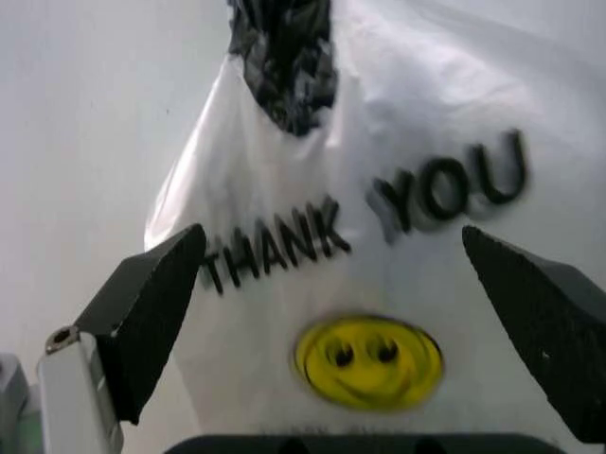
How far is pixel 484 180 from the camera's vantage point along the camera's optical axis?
177mm

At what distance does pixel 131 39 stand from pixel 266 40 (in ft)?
0.48

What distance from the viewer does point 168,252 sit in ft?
0.32

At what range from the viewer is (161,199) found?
10.72 inches

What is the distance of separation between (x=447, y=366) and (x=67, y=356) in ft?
0.71

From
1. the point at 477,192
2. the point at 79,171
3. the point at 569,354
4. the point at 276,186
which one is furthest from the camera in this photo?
the point at 79,171

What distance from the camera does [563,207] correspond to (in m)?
0.17

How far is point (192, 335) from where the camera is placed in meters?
0.28

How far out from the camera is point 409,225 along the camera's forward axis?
20.1cm

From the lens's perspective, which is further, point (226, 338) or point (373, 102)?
point (226, 338)

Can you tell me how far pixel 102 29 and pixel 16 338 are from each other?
37.2 cm

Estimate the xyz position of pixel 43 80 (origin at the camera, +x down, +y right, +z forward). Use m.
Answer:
(-0.115, -0.266, 0.313)

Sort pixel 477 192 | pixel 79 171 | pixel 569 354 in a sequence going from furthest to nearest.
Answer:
1. pixel 79 171
2. pixel 477 192
3. pixel 569 354

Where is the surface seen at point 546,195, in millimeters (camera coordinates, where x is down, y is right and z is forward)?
(-14, 136, 167)

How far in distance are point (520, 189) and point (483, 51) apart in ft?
0.21

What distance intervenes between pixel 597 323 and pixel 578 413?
0.061ft

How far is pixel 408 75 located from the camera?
18.7cm

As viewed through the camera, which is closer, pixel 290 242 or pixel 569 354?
pixel 569 354

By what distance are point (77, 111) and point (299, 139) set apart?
0.25 m

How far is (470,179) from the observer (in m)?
0.18

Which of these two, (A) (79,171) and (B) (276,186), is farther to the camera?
(A) (79,171)

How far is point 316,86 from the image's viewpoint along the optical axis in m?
0.21

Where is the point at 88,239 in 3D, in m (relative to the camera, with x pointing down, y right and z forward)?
(0.009, -0.241, 0.346)
